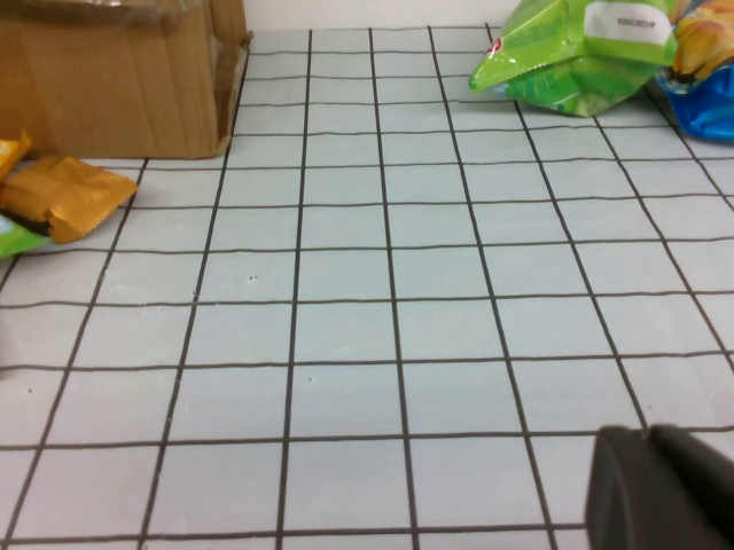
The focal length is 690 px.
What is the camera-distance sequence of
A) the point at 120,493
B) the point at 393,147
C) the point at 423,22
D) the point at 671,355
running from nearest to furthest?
the point at 120,493, the point at 671,355, the point at 393,147, the point at 423,22

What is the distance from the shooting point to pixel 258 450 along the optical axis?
0.285 meters

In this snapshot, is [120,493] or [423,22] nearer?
[120,493]

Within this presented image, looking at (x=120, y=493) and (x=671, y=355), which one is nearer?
(x=120, y=493)

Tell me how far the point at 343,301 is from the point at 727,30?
1.054ft

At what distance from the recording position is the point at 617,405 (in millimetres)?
309

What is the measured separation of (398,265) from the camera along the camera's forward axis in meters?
0.371

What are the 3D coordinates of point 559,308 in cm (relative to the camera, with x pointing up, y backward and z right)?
(-0.9, -35.1, 9.8)

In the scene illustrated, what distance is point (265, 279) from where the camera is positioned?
359 millimetres

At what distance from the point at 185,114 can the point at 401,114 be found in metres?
0.153

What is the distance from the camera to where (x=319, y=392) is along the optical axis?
0.308 metres

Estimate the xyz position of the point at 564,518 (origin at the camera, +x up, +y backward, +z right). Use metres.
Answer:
(-0.088, -0.269, 0.077)

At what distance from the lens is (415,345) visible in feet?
1.082

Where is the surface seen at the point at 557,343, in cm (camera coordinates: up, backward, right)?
(-2.5, -33.4, 9.3)

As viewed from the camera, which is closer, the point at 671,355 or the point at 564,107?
the point at 671,355

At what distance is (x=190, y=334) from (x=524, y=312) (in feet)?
0.537

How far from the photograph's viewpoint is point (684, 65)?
467 millimetres

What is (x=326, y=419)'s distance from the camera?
297 millimetres

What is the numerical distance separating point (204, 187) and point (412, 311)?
154mm

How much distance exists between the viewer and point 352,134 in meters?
0.462

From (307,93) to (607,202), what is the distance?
0.221 meters

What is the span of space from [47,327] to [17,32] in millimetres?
156

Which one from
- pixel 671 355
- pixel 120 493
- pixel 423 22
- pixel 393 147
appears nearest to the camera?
pixel 120 493
